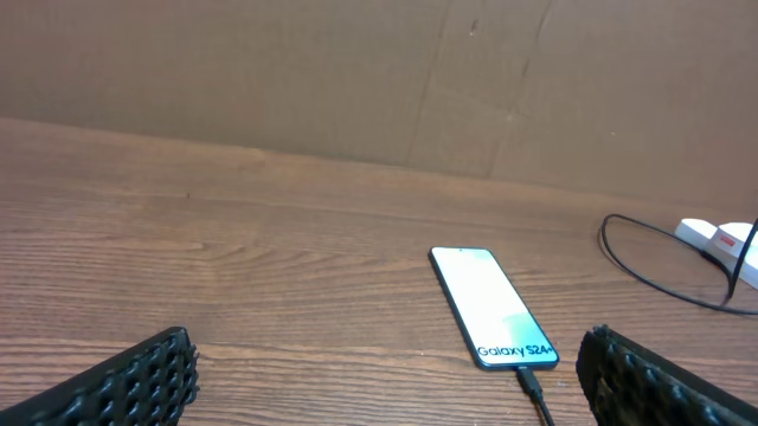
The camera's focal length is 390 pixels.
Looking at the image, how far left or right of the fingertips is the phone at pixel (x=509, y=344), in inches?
Best guess: 4.3 in to the right.
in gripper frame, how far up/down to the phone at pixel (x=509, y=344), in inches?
You'd move 6.7 in down.
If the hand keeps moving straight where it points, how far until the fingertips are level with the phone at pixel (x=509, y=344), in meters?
Around 0.171 m forward.
